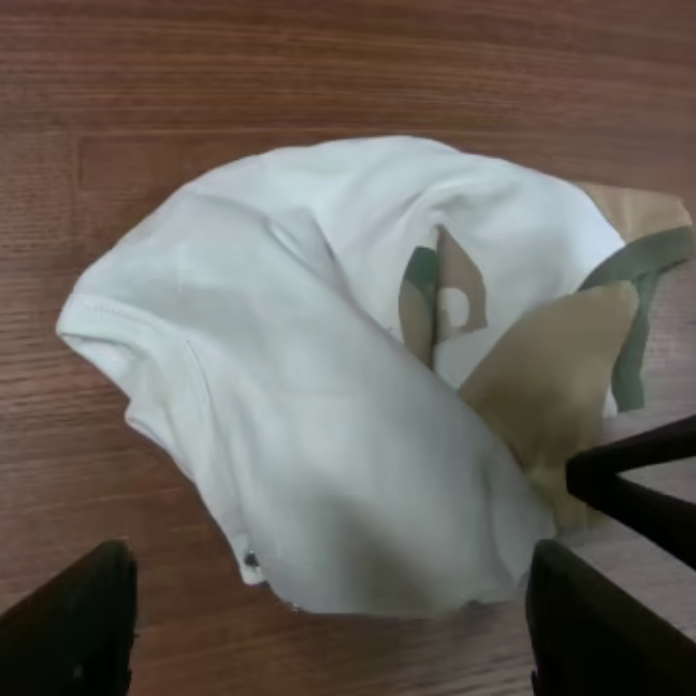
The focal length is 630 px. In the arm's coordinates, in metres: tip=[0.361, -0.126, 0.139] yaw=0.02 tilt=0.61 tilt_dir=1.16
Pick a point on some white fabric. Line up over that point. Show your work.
White fabric: pixel (231, 312)
Spot straight below the gripper: (236, 481)
Offset right in the image ≈ -0.003 m
Offset up in the image ≈ 0.056 m
Image right, in the arm's axes = (cos(yaw), sin(yaw)) = (cos(0.02), sin(0.02)) = (1.000, 0.020)
Image up, in the arm's axes = (-sin(yaw), cos(yaw)) = (-0.020, 1.000)
Move = offset right × image right + offset up × image up = -0.003 × (1.000, 0.020) + 0.056 × (-0.020, 1.000) = (-0.004, 0.056) m
Goal = tip + move = (0.361, -0.126) + (-0.004, 0.056) = (0.357, -0.070) m
Distance to move = √((-0.004)² + 0.056²) = 0.056 m
Lined up before moving (within 0.02 m)? 0.056 ≥ 0.02, so no
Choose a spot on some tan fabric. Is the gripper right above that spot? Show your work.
Tan fabric: pixel (536, 385)
Spot straight below the gripper: (236, 481)
Offset right in the image ≈ 0.125 m
Offset up in the image ≈ 0.034 m
Image right, in the arm's axes = (cos(yaw), sin(yaw)) = (cos(0.02), sin(0.02)) = (1.000, 0.020)
Image up, in the arm's axes = (-sin(yaw), cos(yaw)) = (-0.020, 1.000)
Move = offset right × image right + offset up × image up = 0.125 × (1.000, 0.020) + 0.034 × (-0.020, 1.000) = (0.124, 0.037) m
Goal = tip + move = (0.361, -0.126) + (0.124, 0.037) = (0.485, -0.089) m
Distance to move = √(0.124² + 0.037²) = 0.129 m
Lined up (within 0.02 m)? 0.129 ≥ 0.02, so no
